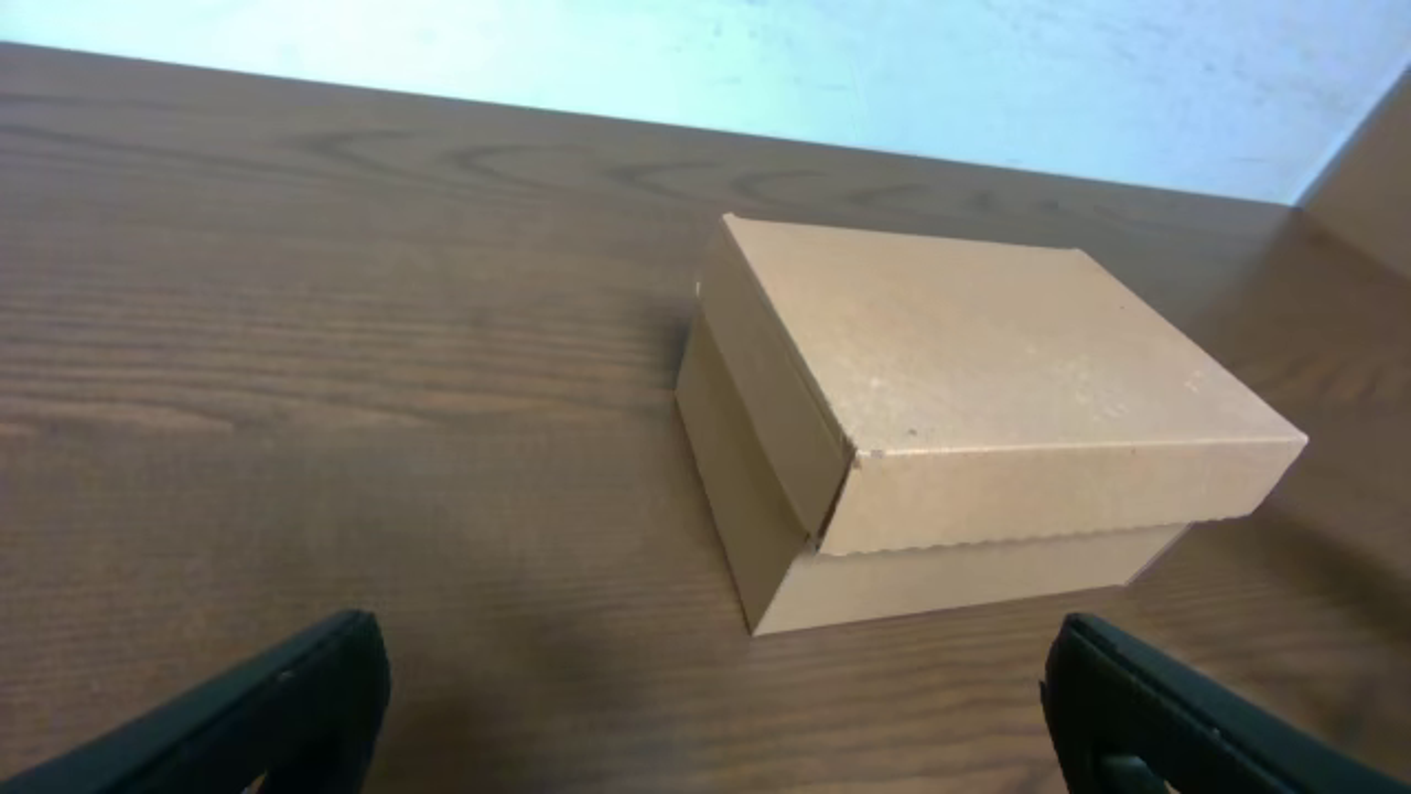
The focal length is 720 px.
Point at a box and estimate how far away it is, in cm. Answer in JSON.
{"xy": [973, 433], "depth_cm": 21.6}
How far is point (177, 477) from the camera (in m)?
0.259
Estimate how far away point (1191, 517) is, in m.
0.274
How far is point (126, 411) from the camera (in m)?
0.275
